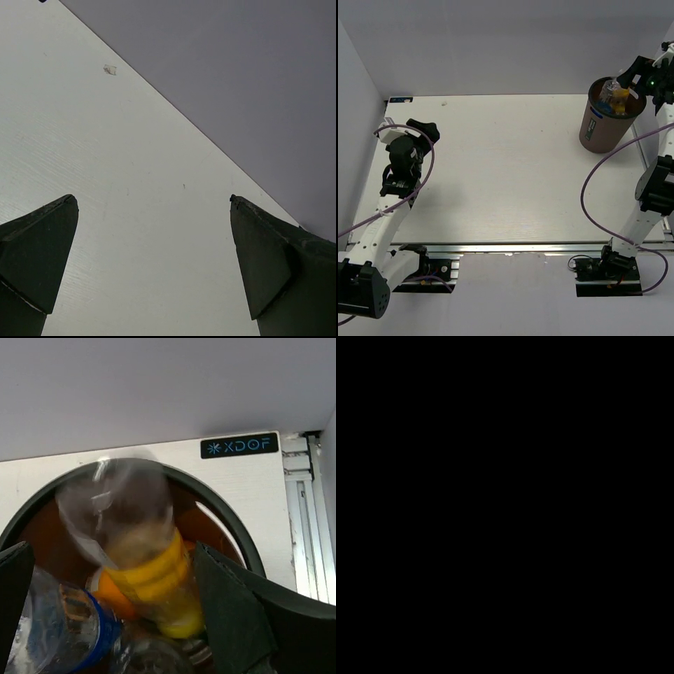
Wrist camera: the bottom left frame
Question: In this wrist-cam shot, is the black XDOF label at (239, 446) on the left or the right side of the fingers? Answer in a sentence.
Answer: For alignment with the black XDOF label at (239, 446), the direction of travel is right.

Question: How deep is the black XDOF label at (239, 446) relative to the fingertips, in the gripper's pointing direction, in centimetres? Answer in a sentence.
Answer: Measured along the approach axis, the fingertips are short of the black XDOF label at (239, 446) by 28.6cm.

